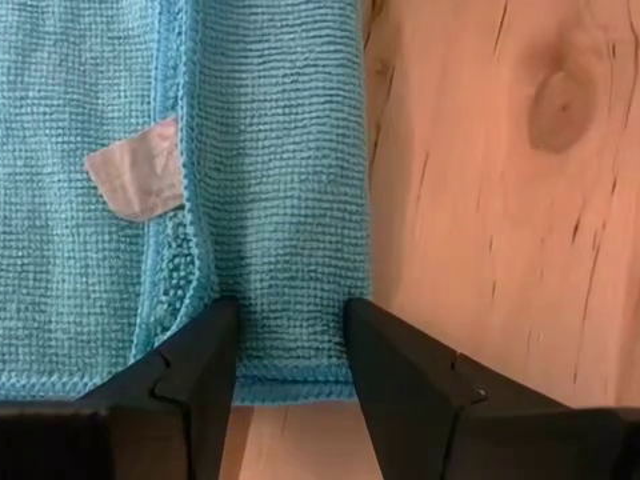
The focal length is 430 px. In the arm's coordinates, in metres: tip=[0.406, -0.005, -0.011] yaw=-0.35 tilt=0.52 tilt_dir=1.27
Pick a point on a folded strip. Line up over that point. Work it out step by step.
Folded strip: pixel (278, 200)
Where the gripper would land: (300, 319)
Offset right in the picture ≈ -0.005 m
Offset up in the picture ≈ 0.029 m
Picture right, in the arm's axes = (cos(yaw), sin(yaw)) = (cos(-0.35), sin(-0.35)) = (0.939, -0.343)
Picture up, in the arm's axes = (-sin(yaw), cos(yaw)) = (0.343, 0.939)
Move = offset right * picture right + offset up * picture up = -0.005 * (0.939, -0.343) + 0.029 * (0.343, 0.939) = (0.005, 0.029) m
New position = tip + move = (0.406, -0.005) + (0.005, 0.029) = (0.411, 0.024) m
Length of the move = sqrt(0.005^2 + 0.029^2) = 0.029 m
Lined up before the move (within 0.02 m)? 0.029 >= 0.02, so no
